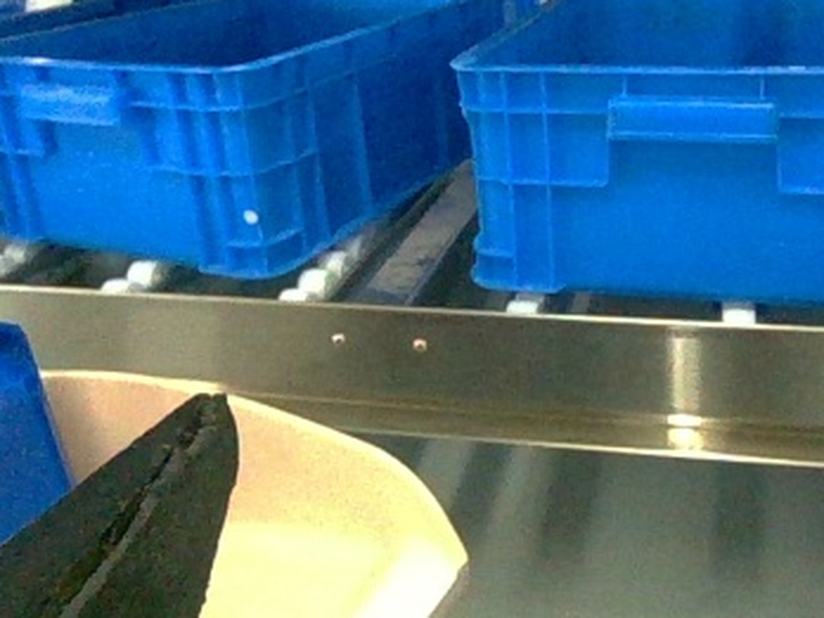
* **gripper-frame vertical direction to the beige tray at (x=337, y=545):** Down
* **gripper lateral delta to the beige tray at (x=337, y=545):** Left by 6.6 cm
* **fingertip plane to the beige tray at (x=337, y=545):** 11.2 cm
